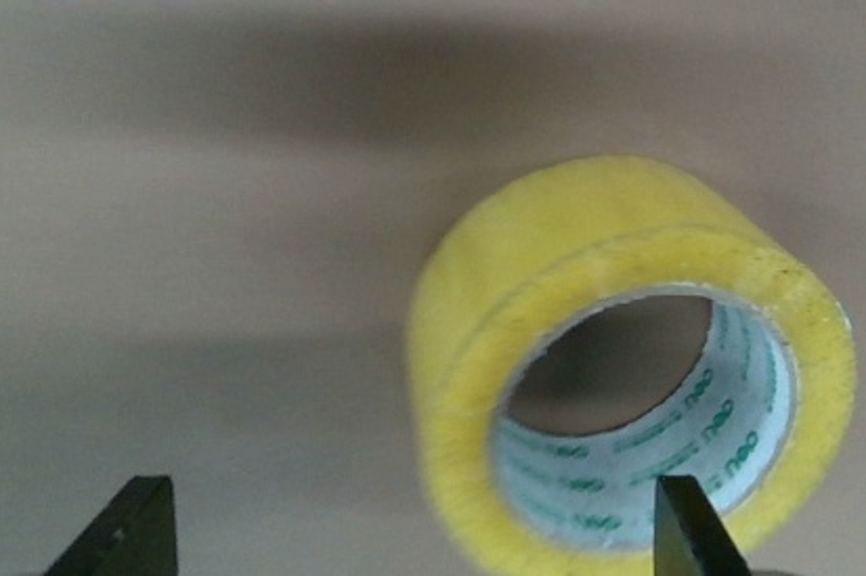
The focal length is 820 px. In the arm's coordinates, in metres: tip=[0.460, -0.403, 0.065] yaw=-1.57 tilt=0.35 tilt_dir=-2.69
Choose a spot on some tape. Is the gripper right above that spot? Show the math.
Tape: at (590, 235)
Where the gripper would land: (397, 358)
Gap right in the picture ≈ 0.037 m
Gap up in the picture ≈ 0.050 m
Picture right, in the arm's axes = (cos(yaw), sin(yaw)) = (cos(-1.57), sin(-1.57)) = (0.001, -1.000)
Picture up, in the arm's axes = (-sin(yaw), cos(yaw)) = (1.000, 0.001)
Move = gap right × picture right + gap up × picture up = 0.037 × (0.001, -1.000) + 0.050 × (1.000, 0.001) = (0.050, -0.037) m
Goal = tip + move = (0.460, -0.403) + (0.050, -0.037) = (0.510, -0.440) m
Length of the move = √(0.050² + (-0.037)²) = 0.062 m
Lined up (within 0.02 m)? 0.062 ≥ 0.02, so no
